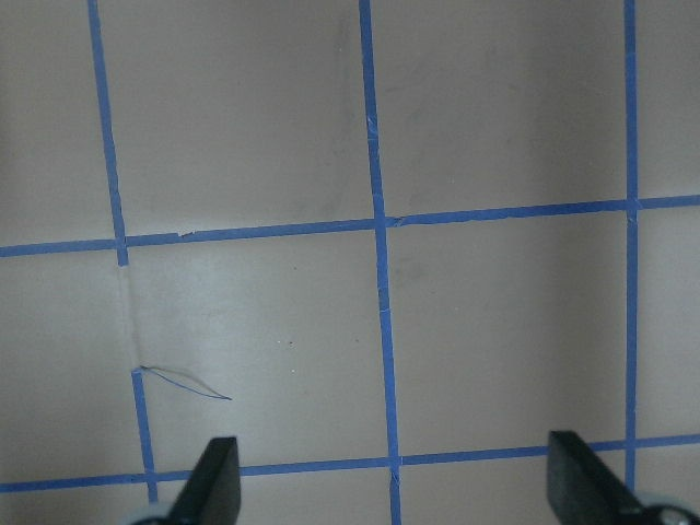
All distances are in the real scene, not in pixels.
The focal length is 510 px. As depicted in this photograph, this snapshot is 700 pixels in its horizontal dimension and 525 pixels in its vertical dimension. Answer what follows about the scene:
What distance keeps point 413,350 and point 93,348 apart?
0.313 metres

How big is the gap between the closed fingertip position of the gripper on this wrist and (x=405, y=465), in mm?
386

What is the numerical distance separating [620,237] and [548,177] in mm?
91

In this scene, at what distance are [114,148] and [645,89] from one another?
492 mm

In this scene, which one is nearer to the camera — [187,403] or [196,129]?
[196,129]

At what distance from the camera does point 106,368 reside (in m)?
0.499

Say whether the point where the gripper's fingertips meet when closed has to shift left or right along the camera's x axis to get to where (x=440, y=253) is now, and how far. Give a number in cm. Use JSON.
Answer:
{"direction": "right", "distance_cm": 7.2}

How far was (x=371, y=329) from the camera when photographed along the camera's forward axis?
1.624 ft

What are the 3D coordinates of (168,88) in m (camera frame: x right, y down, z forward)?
(-0.167, -0.159, 0.463)

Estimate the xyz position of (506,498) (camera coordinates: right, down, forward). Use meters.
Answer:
(0.158, 0.241, 0.519)

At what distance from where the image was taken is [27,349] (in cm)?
49.6

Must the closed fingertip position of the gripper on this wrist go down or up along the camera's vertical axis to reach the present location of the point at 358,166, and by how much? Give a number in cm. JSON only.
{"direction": "up", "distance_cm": 14.7}

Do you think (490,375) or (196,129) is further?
(490,375)

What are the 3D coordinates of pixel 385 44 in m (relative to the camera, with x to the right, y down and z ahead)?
(0.030, -0.197, 0.459)

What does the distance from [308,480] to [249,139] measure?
34.2 centimetres

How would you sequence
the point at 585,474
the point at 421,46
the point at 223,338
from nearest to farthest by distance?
the point at 585,474 → the point at 421,46 → the point at 223,338

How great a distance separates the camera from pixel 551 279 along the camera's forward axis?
19.25 inches

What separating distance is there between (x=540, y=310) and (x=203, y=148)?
0.355 m

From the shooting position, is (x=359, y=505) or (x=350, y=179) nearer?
(x=350, y=179)

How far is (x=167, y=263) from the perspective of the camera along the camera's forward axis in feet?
1.592

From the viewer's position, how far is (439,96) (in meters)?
0.465

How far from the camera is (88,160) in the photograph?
47.1 centimetres

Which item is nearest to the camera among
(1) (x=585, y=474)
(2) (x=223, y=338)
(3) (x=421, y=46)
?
(1) (x=585, y=474)

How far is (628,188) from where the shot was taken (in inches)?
18.78

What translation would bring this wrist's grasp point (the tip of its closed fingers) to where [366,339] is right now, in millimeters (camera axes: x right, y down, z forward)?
(3, 18, 336)

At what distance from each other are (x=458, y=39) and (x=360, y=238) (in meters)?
0.201

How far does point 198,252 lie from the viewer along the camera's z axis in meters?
0.484
